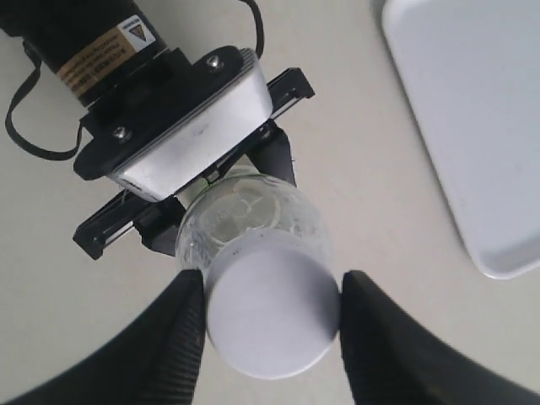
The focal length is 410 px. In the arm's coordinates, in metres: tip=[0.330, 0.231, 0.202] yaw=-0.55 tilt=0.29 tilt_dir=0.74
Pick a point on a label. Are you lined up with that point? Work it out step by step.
Label: at (130, 37)
Where the gripper would land: (244, 206)
Gap right in the picture ≈ -0.060 m
Gap up in the picture ≈ 0.097 m
Picture right, in the arm's axes = (cos(yaw), sin(yaw)) = (cos(-0.55), sin(-0.55)) = (0.853, -0.523)
Picture up, in the arm's axes = (-sin(yaw), cos(yaw)) = (0.523, 0.853)
Move = gap right · picture right + gap up · picture up = -0.060 · (0.853, -0.523) + 0.097 · (0.523, 0.853) = (0.000, 0.114) m
Goal = tip + move = (0.330, 0.231) + (0.000, 0.114) = (0.330, 0.345) m
Length of the move = √(0.000² + 0.114²) = 0.114 m
Lined up (within 0.02 m)? 0.114 ≥ 0.02, so no
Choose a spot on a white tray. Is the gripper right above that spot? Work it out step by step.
White tray: at (466, 55)
Where the gripper would land: (244, 206)
Gap right in the picture ≈ 0.178 m
Gap up in the picture ≈ 0.125 m
Picture right, in the arm's axes = (cos(yaw), sin(yaw)) = (cos(-0.55), sin(-0.55)) = (0.853, -0.523)
Picture up, in the arm's axes = (-sin(yaw), cos(yaw)) = (0.523, 0.853)
Move = gap right · picture right + gap up · picture up = 0.178 · (0.853, -0.523) + 0.125 · (0.523, 0.853) = (0.217, 0.014) m
Goal = tip + move = (0.330, 0.231) + (0.217, 0.014) = (0.547, 0.245) m
Length of the move = √(0.217² + 0.014²) = 0.217 m
Lined up (within 0.02 m)? 0.217 ≥ 0.02, so no
